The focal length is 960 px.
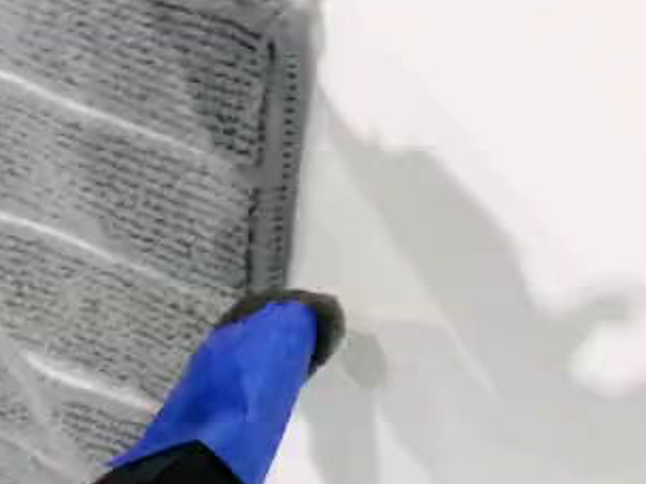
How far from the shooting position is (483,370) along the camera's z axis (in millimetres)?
163

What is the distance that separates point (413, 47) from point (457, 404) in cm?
6.2

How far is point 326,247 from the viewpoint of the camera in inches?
6.85

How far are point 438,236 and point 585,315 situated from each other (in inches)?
1.11

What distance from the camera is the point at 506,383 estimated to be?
0.527ft

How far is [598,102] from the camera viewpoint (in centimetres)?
14.0

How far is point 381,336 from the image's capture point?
0.173m

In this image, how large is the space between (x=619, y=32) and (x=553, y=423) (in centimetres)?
6.4

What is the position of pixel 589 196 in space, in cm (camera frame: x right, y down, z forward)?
(4.1, -0.7, 14.5)

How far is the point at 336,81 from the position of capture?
0.165 m

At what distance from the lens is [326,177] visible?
17.0 cm

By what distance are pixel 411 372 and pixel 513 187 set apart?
0.131 ft

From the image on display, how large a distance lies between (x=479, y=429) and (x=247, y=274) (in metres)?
0.052

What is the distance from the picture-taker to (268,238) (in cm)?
18.0

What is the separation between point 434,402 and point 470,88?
56 mm

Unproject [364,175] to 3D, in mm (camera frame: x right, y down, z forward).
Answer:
(7, -12, 167)

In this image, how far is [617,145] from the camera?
5.51 inches

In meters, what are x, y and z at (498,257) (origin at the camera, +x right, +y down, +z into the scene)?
(0.029, 0.003, 0.157)
